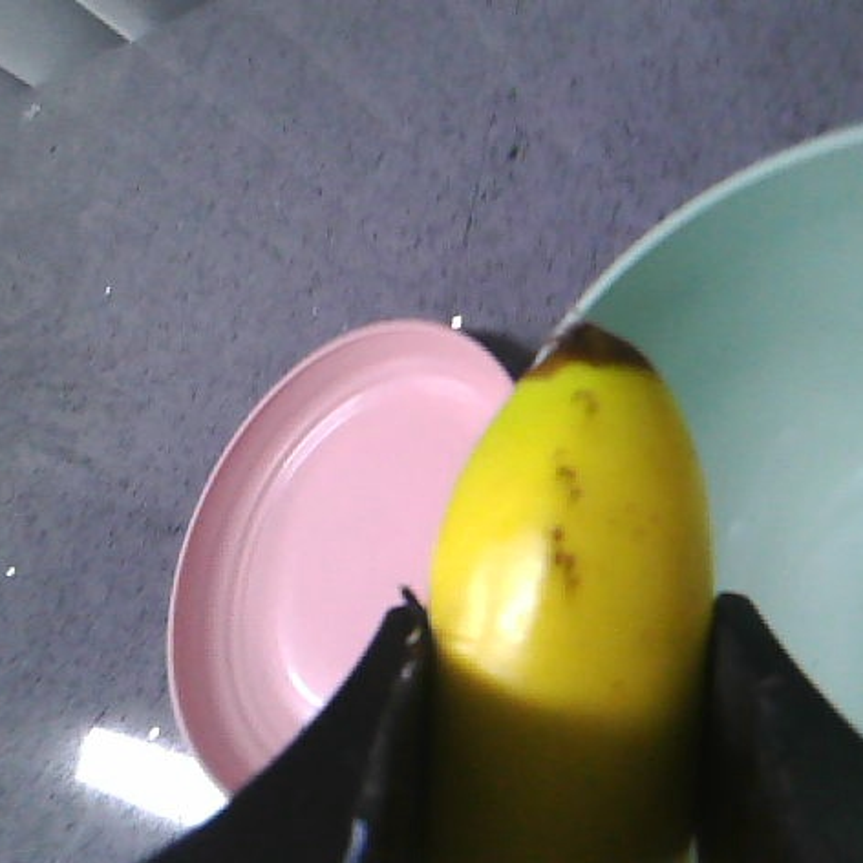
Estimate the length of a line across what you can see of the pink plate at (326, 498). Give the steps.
Actual size ~ 20.1 cm
Opposite edges: (216, 780), (405, 320)
Size in the image = sqrt((405 - 216)**2 + (780 - 320)**2) = 497 px
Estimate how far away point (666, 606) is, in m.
0.094
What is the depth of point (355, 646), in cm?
37.0
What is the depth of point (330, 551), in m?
0.400
